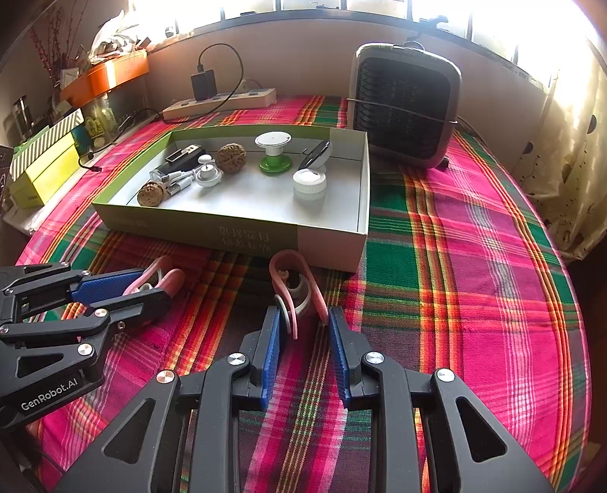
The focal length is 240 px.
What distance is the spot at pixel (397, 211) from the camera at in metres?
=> I'd estimate 0.185 m.
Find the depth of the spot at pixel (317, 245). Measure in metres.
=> Approximately 0.132 m.
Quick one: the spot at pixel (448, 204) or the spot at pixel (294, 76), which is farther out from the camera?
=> The spot at pixel (294, 76) is the more distant one.
